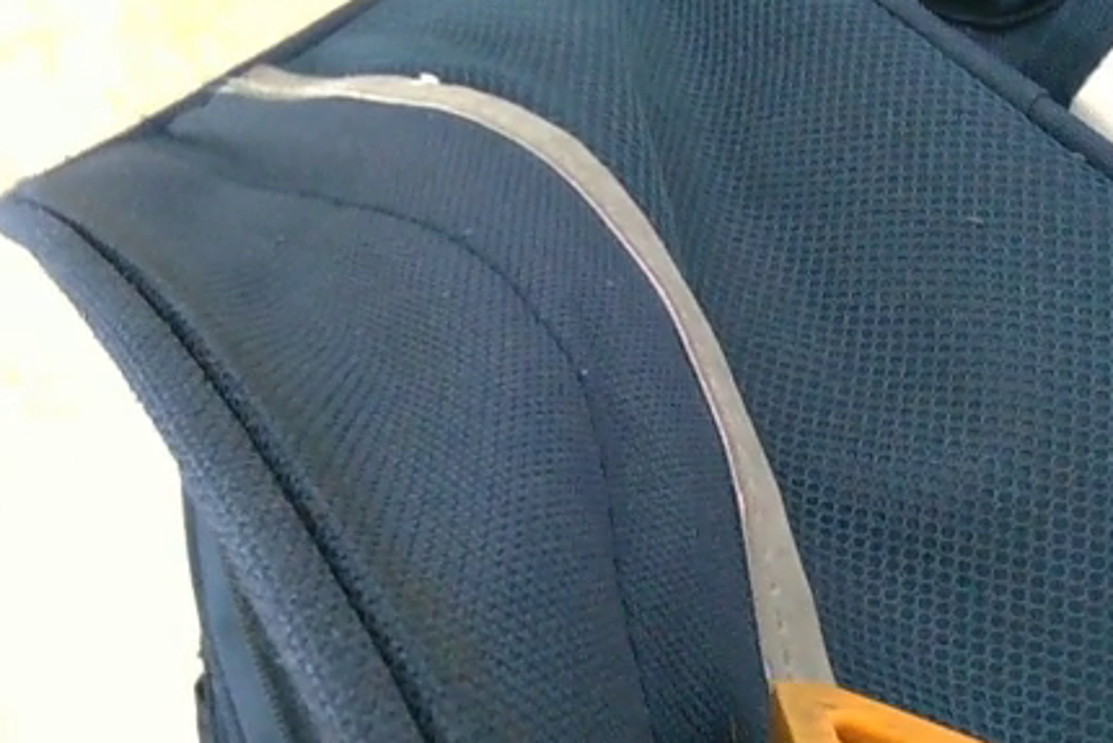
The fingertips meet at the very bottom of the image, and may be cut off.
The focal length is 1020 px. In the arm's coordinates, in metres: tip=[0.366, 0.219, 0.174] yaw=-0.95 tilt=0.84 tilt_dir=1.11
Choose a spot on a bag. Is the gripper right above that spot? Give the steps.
Bag: at (500, 306)
Where the gripper would land: (661, 734)
Gap right in the picture ≈ -0.009 m
Gap up in the picture ≈ 0.039 m
Picture right, in the arm's axes = (cos(yaw), sin(yaw)) = (cos(-0.95), sin(-0.95)) = (0.582, -0.813)
Picture up, in the arm's axes = (-sin(yaw), cos(yaw)) = (0.813, 0.582)
Move = gap right * picture right + gap up * picture up = -0.009 * (0.582, -0.813) + 0.039 * (0.813, 0.582) = (0.026, 0.030) m
Goal = tip + move = (0.366, 0.219) + (0.026, 0.030) = (0.392, 0.249) m
Length of the move = sqrt(0.026^2 + 0.030^2) = 0.040 m
Lined up (within 0.02 m)? 0.040 >= 0.02, so no
